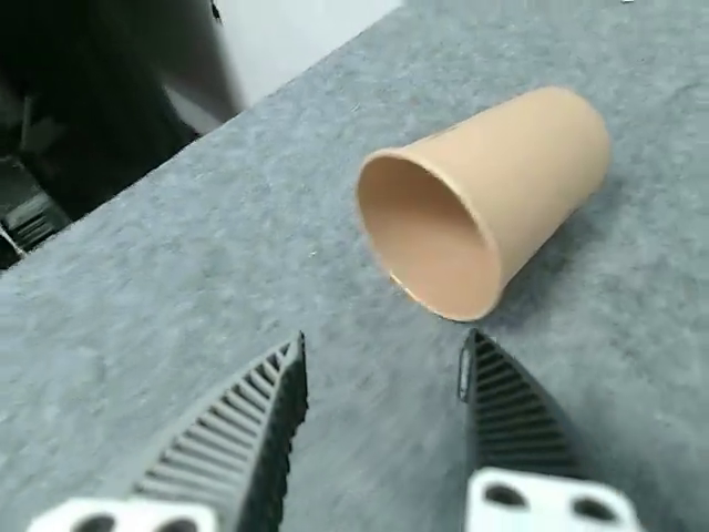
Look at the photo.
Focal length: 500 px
more distant of the tipped cup near <487, 200> / the point at <547, 294>: point at <547, 294>
the point at <422, 514> distance from the tipped cup near <487, 200> (centimeters): 10.6
the point at <225, 177> distance from the point at <373, 68> (centimeters): 12.0
the point at <359, 371> distance from the point at <547, 294> (centimeters): 8.2
camera depth of the point at <422, 514> (centimeters): 16.9
